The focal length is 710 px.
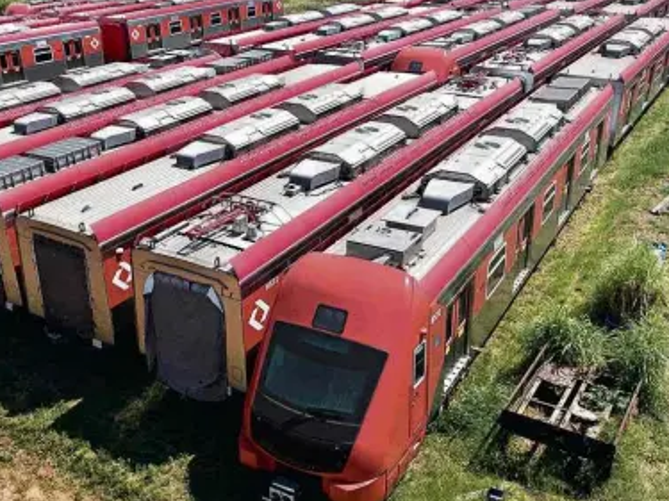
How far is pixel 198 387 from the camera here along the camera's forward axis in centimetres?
1266

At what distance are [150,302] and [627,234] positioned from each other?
14.0 meters

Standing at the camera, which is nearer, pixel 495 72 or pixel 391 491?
pixel 391 491

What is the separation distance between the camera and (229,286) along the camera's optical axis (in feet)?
37.4

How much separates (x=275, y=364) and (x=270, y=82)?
13911mm

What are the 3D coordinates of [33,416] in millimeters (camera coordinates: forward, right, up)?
(12914, -5690, -3140)

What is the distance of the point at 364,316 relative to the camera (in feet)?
34.2

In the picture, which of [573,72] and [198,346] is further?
[573,72]

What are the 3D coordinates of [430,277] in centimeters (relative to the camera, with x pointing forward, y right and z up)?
(1143, 148, -42)

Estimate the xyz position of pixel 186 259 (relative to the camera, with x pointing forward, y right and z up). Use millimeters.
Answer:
(11727, -2482, -150)

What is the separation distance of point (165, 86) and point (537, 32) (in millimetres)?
15733

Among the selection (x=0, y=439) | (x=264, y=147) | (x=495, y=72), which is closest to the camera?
(x=0, y=439)

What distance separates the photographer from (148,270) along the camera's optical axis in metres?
12.1

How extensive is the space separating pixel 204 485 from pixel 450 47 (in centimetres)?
2044

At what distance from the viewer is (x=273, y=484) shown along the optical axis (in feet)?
34.6

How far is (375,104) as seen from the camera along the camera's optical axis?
21310 mm

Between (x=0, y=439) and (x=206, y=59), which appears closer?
(x=0, y=439)

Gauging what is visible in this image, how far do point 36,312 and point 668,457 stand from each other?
39.8 feet

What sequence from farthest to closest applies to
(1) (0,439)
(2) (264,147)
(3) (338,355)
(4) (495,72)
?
(4) (495,72) > (2) (264,147) > (1) (0,439) > (3) (338,355)

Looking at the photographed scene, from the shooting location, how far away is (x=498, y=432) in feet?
42.5

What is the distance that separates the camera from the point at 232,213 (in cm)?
1351

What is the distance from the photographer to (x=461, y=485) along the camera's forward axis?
1182 cm

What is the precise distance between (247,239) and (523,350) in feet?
20.9
